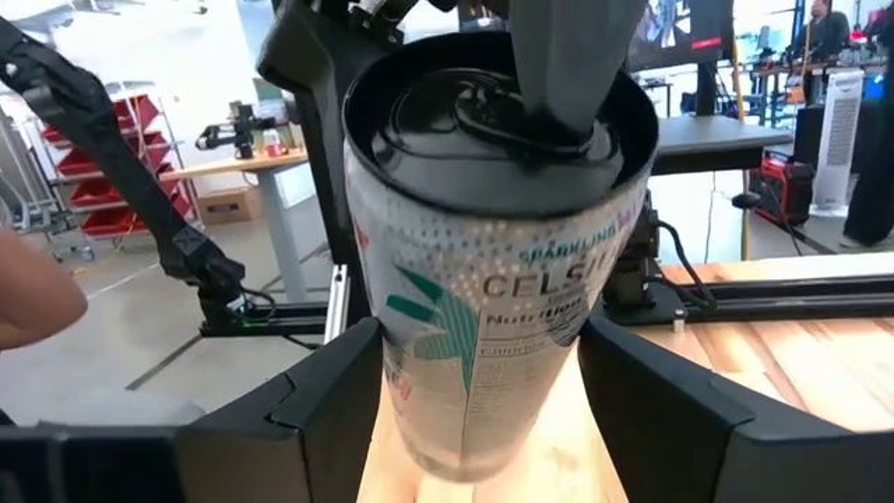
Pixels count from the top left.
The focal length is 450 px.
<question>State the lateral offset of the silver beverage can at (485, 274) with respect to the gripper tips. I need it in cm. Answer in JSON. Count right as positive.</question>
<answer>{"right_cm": -0.4}</answer>
